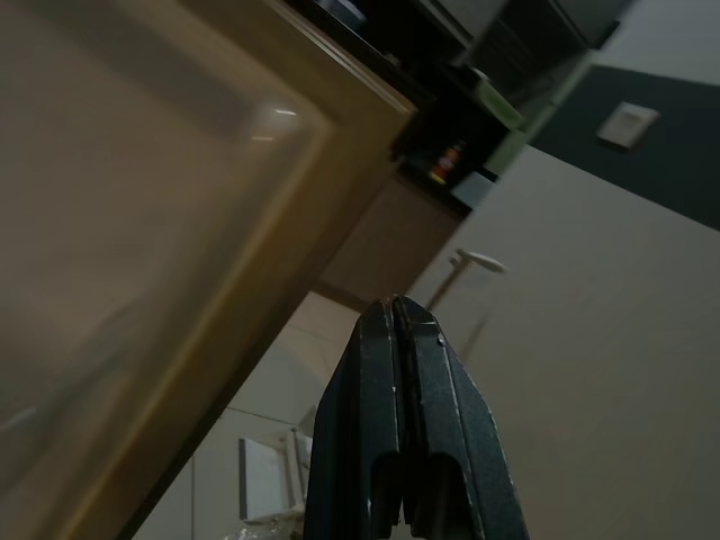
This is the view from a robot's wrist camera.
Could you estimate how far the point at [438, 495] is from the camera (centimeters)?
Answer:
Approximately 6.7 centimeters.
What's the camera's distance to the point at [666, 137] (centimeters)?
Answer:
Approximately 84.0 centimeters.
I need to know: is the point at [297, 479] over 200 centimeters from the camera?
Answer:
No.
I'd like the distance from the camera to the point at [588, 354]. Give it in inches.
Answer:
Approximately 31.9 inches.
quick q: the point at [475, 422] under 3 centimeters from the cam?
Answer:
No.
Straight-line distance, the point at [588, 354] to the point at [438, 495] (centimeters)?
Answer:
Approximately 85.2 centimeters.
